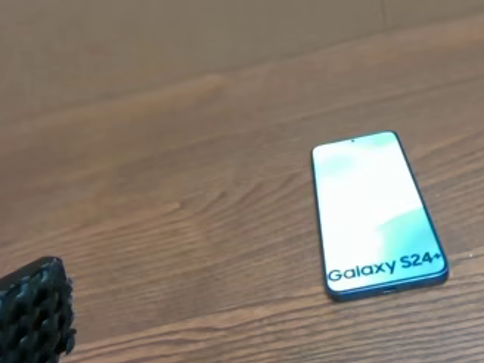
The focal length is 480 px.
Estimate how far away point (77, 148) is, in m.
0.529
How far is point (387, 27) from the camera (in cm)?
63.0
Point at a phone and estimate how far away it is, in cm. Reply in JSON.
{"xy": [381, 247], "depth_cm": 30.9}
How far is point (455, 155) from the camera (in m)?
0.386
